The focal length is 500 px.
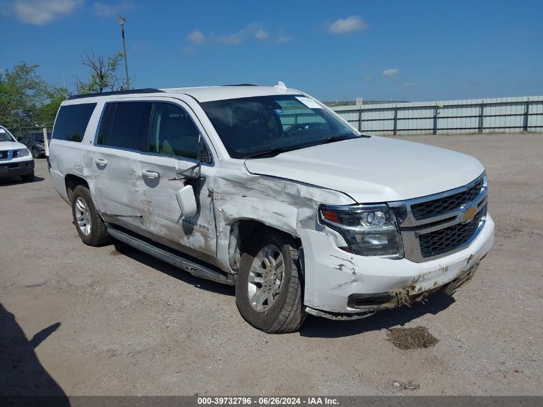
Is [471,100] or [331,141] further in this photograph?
[471,100]

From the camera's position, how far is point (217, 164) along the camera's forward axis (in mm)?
4265

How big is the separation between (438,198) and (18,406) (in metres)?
3.19

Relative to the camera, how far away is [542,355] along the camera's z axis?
11.9 ft

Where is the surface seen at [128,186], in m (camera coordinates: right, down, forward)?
(-1.56, -0.19, 5.43)

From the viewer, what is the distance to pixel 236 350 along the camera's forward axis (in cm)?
393

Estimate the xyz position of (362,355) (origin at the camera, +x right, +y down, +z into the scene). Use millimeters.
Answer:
(695, 1159, 3795)

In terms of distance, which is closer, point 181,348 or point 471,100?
point 181,348

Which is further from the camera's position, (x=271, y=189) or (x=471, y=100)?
(x=471, y=100)

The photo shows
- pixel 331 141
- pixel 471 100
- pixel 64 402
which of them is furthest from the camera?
pixel 471 100

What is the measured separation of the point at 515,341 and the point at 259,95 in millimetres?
3260

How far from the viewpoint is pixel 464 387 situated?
3.31 meters

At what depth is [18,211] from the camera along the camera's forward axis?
9.96 meters

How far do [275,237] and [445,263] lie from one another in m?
1.28

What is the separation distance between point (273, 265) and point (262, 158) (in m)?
0.90

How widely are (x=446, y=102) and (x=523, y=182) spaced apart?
66.2 feet

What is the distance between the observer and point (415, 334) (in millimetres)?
4059

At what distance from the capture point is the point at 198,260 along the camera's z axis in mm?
4984

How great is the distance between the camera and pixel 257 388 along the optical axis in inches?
134

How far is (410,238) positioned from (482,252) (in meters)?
0.96

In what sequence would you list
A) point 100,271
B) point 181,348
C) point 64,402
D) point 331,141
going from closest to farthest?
point 64,402, point 181,348, point 331,141, point 100,271

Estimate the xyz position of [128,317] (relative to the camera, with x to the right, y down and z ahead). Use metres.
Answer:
(-1.33, 1.06, 4.62)

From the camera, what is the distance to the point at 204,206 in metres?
4.40
